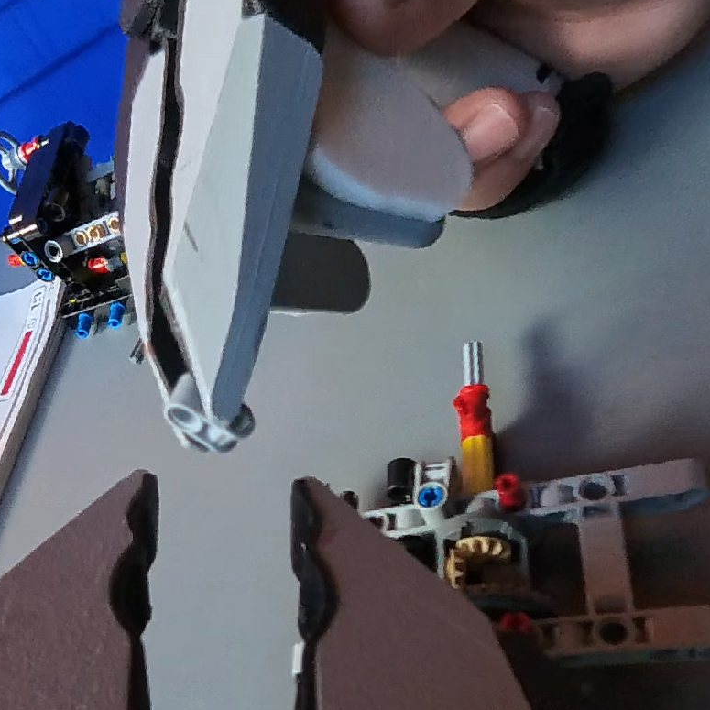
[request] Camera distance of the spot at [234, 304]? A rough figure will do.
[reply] ~13 centimeters
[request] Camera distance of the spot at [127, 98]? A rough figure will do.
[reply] ~20 centimeters
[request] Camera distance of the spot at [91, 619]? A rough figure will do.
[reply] ~9 centimeters
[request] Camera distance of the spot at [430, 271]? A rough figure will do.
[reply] ~25 centimeters
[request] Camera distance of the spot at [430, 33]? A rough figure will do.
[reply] ~18 centimeters
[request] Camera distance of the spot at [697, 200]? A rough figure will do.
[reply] ~23 centimeters
